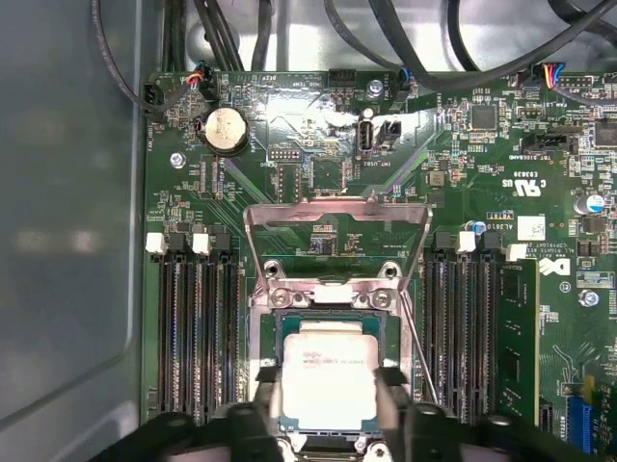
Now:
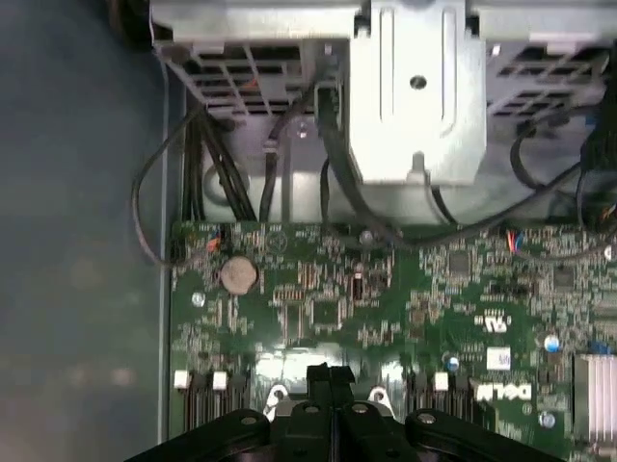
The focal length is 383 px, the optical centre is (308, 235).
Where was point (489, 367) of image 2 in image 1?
[520, 237]
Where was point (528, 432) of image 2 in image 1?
[567, 314]
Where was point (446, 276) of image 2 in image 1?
[469, 132]
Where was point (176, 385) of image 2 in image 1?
[150, 251]
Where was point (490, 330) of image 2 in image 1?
[521, 194]
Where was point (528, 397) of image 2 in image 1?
[566, 272]
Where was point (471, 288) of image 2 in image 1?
[499, 145]
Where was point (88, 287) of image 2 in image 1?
[21, 49]
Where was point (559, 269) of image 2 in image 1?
[602, 123]
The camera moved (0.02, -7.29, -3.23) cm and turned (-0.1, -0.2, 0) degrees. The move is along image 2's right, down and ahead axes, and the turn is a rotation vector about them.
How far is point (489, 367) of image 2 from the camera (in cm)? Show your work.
Same point in image 1: (520, 237)
Lens distortion: small
Corrected for the turn = (520, 237) rotated by (0.1, 0.2, 0) degrees = (522, 236)
Disparity in y = 236 − 367 = -131 px
Pixels from centre = 236 − 235 = 1 px
Depth = (focal length × move down − pixels from centre × move ahead) / disparity = (383 × (-7.29) − 1 × (-3.23)) / (-131) = (-2792.07 − (-3.23)) / (-131) = -2788.84 / (-131) = 21.3 cm
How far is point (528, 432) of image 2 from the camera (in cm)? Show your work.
Same point in image 1: (567, 314)
Lens distortion: small
Corrected for the turn = (567, 314) rotated by (0.1, 0.2, 0) degrees = (569, 313)
Disparity in y = 313 − 432 = -119 px
Pixels from centre = 313 − 235 = 78 px
Depth = (focal length × move down − pixels from centre × move ahead) / disparity = (383 × (-7.29) − 78 × (-3.23)) / (-119) = (-2792.07 − (-251.94)) / (-119) = -2540.13 / (-119) = 21.3 cm
